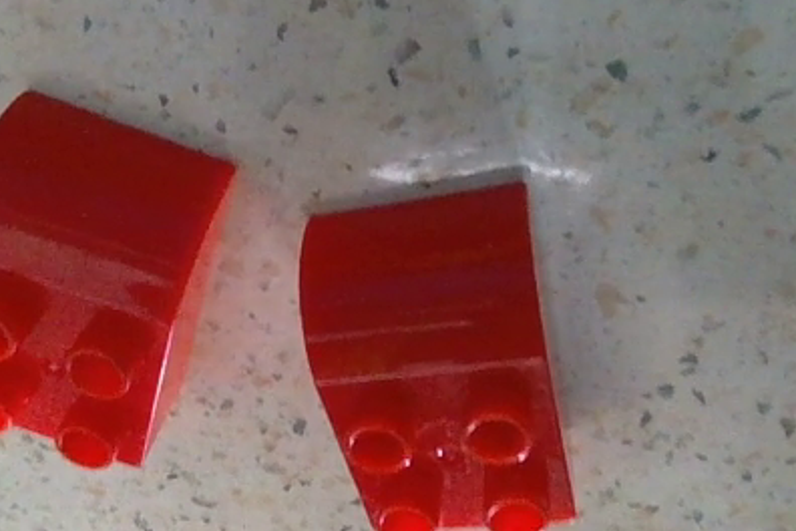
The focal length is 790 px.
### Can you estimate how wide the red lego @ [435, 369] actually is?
3cm

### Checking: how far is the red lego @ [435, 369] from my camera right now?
10cm

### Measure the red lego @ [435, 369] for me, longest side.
5cm

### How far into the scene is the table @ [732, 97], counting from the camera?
10cm

